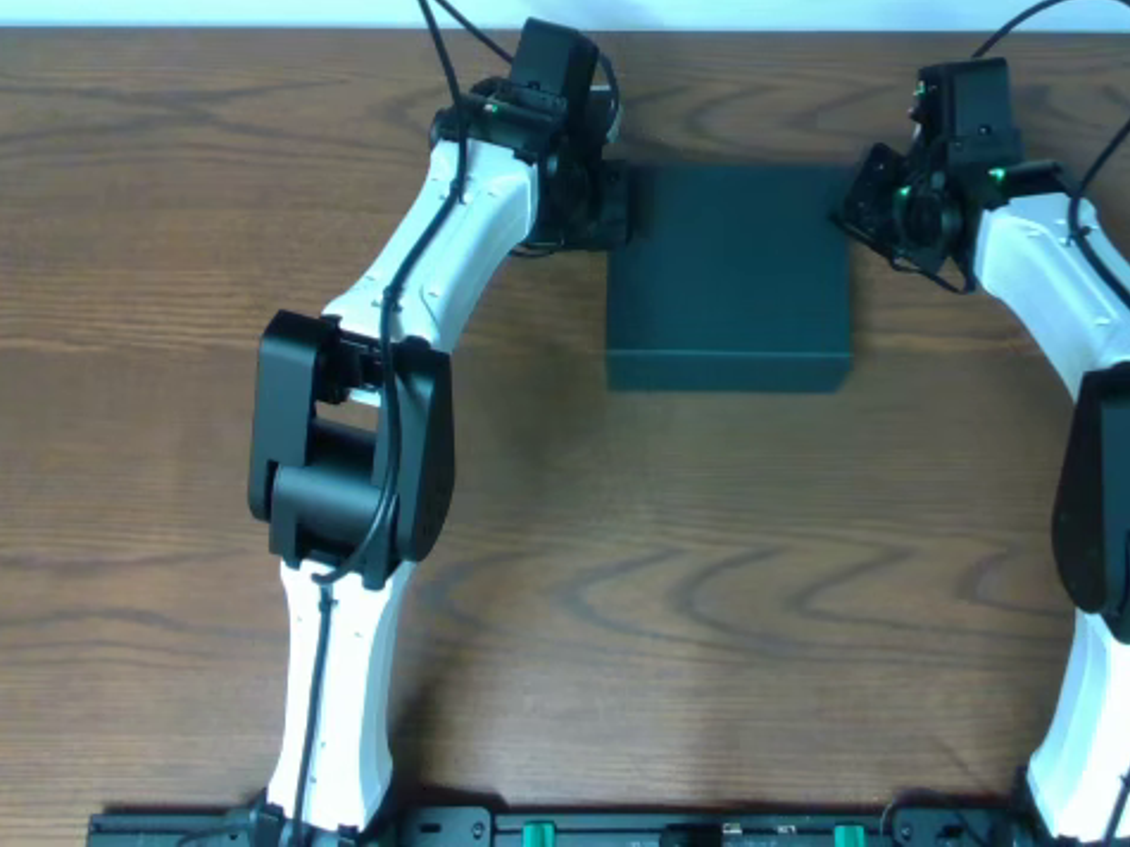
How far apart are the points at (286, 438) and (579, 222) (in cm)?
34.4
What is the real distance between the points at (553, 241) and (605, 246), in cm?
4.2
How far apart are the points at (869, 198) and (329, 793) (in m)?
0.566
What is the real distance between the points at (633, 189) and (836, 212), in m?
0.158
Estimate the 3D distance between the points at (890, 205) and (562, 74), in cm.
26.5
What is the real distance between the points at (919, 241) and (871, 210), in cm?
5.3
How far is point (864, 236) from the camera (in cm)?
85.1
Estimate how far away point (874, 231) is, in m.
0.845
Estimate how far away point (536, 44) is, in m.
0.735
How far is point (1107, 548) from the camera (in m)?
0.515
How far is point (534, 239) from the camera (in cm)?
86.6
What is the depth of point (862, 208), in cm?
83.9
